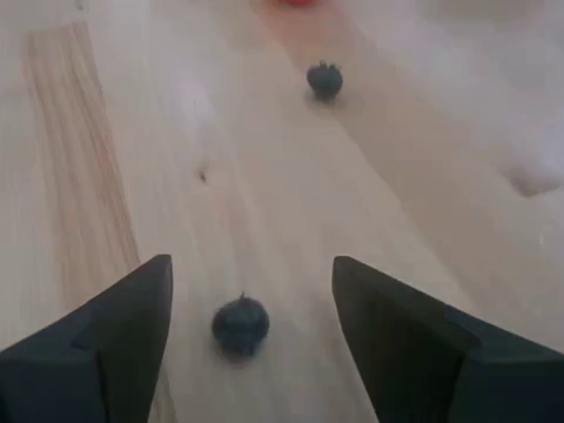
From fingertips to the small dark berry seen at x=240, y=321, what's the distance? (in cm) It's 1.5 centimeters.
